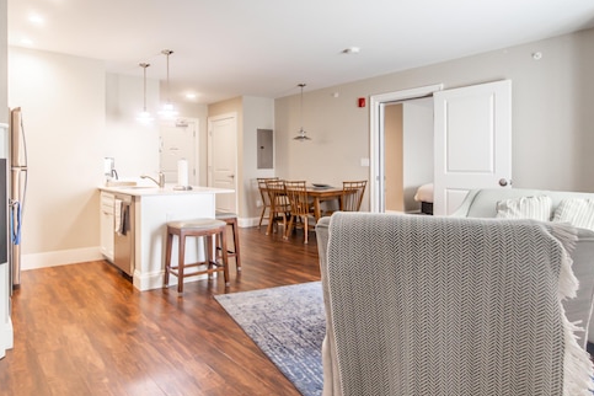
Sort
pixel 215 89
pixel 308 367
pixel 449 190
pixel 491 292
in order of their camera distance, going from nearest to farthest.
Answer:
pixel 491 292 < pixel 308 367 < pixel 449 190 < pixel 215 89

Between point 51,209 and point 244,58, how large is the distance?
2800 mm

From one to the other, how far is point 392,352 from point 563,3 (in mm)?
3463

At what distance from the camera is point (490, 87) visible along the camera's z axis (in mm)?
4386

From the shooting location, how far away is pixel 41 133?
13.0ft

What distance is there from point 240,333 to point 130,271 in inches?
63.0

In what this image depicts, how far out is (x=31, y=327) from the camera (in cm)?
258

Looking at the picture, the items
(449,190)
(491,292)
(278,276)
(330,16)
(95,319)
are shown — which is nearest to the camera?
(491,292)

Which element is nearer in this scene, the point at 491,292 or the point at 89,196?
the point at 491,292

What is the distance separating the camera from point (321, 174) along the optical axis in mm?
6672

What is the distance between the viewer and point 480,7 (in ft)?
10.7

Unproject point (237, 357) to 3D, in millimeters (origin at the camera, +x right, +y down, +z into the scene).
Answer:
(-352, 923, 2293)

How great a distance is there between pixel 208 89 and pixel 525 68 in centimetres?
441

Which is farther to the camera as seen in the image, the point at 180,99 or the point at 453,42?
the point at 180,99

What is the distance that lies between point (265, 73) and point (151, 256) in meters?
3.05

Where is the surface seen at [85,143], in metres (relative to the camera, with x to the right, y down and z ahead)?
(-2.47, -0.64, 4.28)

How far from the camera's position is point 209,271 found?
3.50 meters

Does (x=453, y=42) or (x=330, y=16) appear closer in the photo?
(x=330, y=16)

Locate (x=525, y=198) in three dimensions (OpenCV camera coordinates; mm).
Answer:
(1750, -5, 3149)

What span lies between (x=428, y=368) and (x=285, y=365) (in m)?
1.30

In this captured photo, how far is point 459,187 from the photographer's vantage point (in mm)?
4715

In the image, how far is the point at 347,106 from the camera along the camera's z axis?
614 cm

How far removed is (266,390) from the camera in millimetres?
1967
